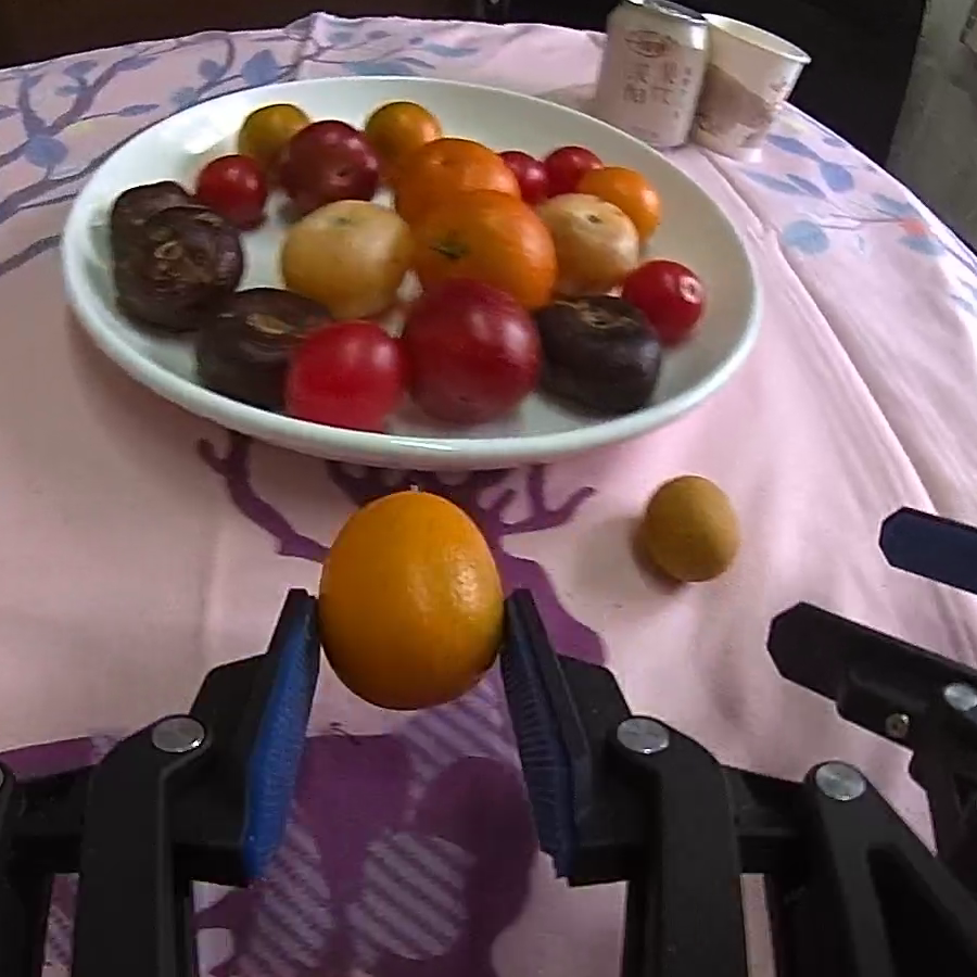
<question>After turning the printed photo 360 degrees, which side of the orange fruit at pixel (407,575) is the white paper cup on, right or left?</question>
<answer>Right</answer>
<question>If the white paper cup were spun around to face directly toward the orange fruit at pixel (407,575), which side of the picture would it be facing, right or left?</question>
<answer>Left</answer>
<question>Would the white paper cup need a longer hook than the orange fruit at pixel (407,575) to pull it in to the camera?</question>
<answer>Yes</answer>
<question>Flicking between left and right images of a stereo camera here, which would appear to jump less: the white paper cup or the orange fruit at pixel (407,575)?</question>
<answer>The white paper cup</answer>
